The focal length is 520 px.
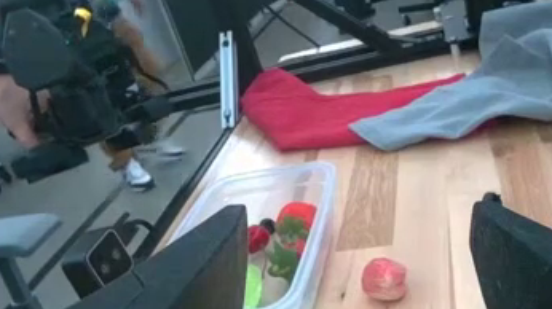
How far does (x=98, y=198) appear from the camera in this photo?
2940 mm

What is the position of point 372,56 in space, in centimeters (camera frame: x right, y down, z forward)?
(14.3, -14.5, 75.2)

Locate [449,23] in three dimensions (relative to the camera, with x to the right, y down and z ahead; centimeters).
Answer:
(24.6, -18.6, 71.2)

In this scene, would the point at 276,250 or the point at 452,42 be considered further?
the point at 452,42

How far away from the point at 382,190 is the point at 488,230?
376 mm

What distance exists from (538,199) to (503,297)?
336mm

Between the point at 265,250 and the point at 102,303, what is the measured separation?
33.7 cm

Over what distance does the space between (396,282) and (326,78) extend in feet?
1.57

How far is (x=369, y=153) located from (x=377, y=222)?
12.0 cm

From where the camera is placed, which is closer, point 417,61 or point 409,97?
point 409,97

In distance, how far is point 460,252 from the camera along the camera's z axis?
36.4cm

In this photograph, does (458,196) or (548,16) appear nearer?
(458,196)

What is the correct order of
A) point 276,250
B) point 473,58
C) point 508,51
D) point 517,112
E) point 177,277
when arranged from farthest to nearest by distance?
point 473,58 → point 508,51 → point 517,112 → point 276,250 → point 177,277

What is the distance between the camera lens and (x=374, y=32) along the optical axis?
2.391 feet

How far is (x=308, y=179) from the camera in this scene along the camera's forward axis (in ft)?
1.62

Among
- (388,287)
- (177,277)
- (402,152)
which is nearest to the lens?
(177,277)

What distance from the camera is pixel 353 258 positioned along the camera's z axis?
0.40 meters

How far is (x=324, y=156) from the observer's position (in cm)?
55.9

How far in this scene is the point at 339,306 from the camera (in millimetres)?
359

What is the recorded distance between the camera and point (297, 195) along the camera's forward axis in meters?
0.51

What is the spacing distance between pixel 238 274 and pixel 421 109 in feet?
1.61

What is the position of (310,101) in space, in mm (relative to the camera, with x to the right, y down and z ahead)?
(46, -70, 672)

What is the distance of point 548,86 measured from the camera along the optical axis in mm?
502
